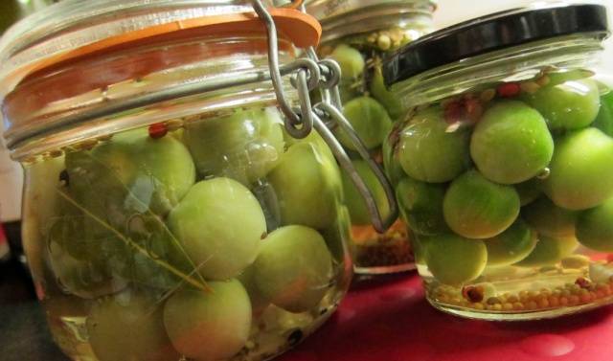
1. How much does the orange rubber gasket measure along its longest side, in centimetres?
9.1
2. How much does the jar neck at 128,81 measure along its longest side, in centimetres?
8.9
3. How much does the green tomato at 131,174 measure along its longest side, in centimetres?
3.7
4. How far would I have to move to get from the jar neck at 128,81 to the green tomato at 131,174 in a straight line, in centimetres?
2.8
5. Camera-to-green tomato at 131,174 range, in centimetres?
26.3
